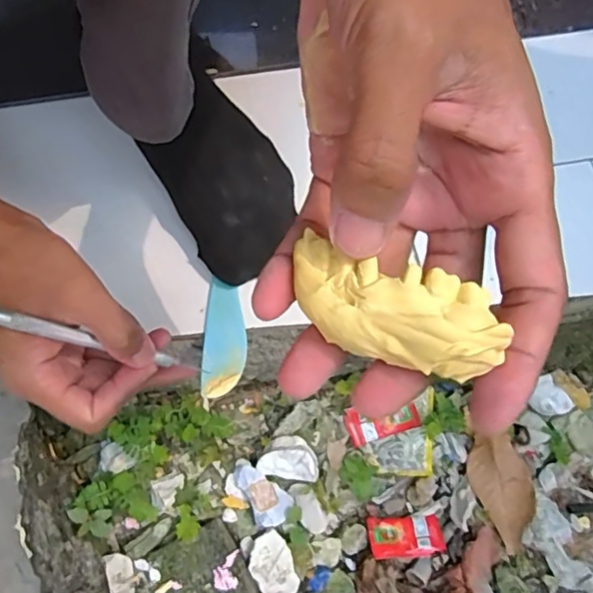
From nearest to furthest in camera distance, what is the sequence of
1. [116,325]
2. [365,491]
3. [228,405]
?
1. [116,325]
2. [365,491]
3. [228,405]

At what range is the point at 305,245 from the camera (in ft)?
0.581

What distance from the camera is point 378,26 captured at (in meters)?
0.142

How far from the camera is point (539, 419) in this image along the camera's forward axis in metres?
0.553

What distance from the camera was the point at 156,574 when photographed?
1.500ft

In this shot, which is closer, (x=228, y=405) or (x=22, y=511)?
(x=22, y=511)

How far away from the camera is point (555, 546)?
1.668 ft

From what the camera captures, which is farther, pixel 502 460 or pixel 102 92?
pixel 502 460

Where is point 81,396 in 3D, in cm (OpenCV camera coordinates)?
(-11.3, 5.3, 31.0)

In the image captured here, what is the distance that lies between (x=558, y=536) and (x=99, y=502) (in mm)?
388

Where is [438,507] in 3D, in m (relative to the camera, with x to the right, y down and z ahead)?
(0.126, 0.187, 0.521)

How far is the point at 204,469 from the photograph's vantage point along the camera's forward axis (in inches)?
20.02

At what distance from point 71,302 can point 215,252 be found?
140 millimetres

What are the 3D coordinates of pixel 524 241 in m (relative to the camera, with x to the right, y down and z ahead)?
(0.065, -0.016, 0.169)

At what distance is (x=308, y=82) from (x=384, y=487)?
0.415m

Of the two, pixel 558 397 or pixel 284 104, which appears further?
pixel 558 397

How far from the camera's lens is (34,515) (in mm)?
391

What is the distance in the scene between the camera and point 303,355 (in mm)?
172

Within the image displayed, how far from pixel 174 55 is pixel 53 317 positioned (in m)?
0.146

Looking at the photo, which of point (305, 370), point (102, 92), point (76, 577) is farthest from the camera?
point (76, 577)

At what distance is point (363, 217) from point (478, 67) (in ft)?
0.163

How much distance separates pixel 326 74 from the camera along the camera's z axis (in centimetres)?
19.0

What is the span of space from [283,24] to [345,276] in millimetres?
480
